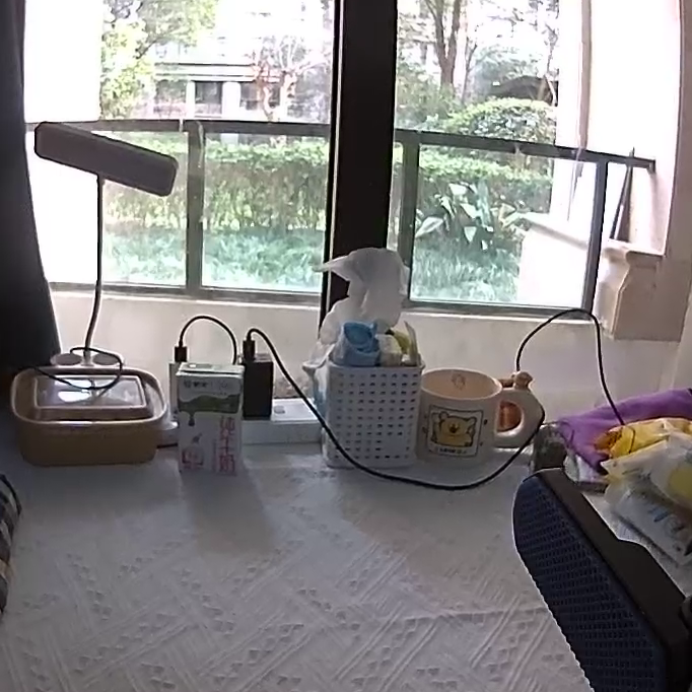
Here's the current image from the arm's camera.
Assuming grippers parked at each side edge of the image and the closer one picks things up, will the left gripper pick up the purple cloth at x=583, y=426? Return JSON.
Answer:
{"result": "no"}
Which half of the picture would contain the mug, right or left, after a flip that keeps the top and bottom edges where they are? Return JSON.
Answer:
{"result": "left"}
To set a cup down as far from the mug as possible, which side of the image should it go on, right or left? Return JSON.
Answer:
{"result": "left"}
